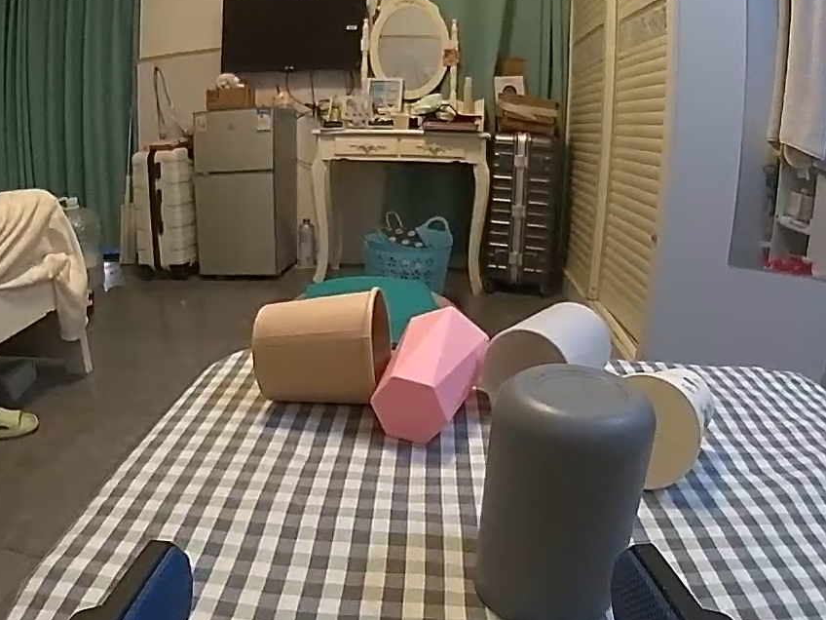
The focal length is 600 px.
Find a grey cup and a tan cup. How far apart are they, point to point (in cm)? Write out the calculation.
Grey cup: at (564, 495), depth ≈ 21.8 cm
Tan cup: at (322, 344), depth ≈ 40.2 cm
Offset in the image plane ≈ 13.4 cm
Depth offset = 40.2 - 21.8 = 18.4 cm
Distance = sqrt(offset in the image plane^2 + depth offset^2) = sqrt(13.4^2 + 18.4^2) = 22.8 cm
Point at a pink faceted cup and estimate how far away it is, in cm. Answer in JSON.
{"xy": [430, 376], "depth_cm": 38.0}
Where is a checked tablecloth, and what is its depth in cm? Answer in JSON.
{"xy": [325, 549], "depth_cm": 29.3}
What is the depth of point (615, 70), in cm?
180.7
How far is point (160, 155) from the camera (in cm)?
251.4
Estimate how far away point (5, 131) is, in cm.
281.7
